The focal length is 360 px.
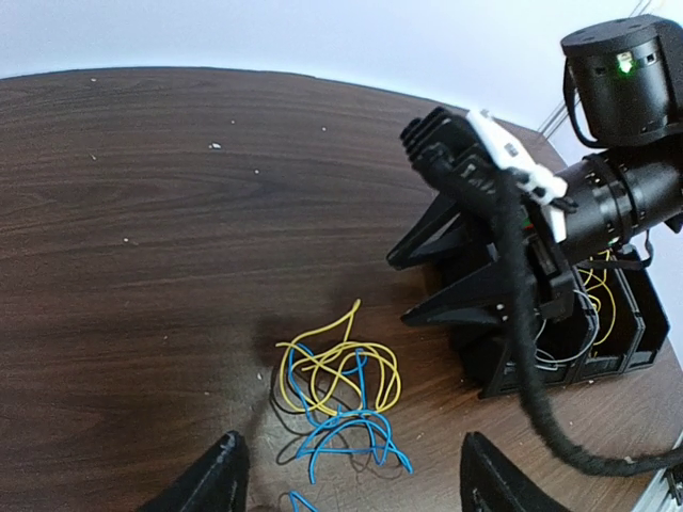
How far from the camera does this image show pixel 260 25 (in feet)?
1.353

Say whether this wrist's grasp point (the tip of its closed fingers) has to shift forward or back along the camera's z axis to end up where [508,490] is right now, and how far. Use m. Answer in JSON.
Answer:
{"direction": "back", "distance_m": 0.033}

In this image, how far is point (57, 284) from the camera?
0.208 metres

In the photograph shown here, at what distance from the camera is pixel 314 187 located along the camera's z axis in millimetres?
356

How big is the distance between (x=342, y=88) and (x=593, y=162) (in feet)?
1.359

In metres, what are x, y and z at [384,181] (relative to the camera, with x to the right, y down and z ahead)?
(0.038, -0.097, 0.400)

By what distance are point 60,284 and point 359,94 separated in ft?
1.515

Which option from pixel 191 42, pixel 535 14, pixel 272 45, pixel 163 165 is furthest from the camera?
pixel 535 14

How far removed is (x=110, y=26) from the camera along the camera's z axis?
0.326 meters

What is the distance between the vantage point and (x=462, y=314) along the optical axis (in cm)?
21.1

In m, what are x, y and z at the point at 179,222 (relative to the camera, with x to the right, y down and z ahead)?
(-0.144, -0.037, 0.277)

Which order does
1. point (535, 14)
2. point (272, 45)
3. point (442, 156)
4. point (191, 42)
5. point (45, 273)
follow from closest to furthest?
point (442, 156)
point (45, 273)
point (191, 42)
point (272, 45)
point (535, 14)

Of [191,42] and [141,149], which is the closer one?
[141,149]

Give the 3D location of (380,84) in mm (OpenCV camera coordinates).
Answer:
(51, -314, 564)

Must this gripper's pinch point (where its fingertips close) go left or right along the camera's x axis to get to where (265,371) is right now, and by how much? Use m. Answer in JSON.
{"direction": "left", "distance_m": 0.061}

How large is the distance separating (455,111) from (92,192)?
0.589 metres

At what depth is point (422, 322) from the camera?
215 mm

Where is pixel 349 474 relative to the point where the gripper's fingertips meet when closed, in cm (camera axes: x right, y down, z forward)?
(-0.2, 9.0, 12.7)

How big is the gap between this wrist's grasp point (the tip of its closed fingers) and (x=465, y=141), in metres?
0.115

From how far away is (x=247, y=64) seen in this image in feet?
1.507

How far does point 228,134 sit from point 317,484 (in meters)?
0.340

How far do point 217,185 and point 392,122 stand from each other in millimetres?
285

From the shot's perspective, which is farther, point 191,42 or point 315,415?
point 191,42

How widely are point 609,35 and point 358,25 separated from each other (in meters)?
0.433

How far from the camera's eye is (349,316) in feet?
0.951

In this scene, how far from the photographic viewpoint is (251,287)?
271 millimetres

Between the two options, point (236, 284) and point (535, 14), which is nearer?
point (236, 284)
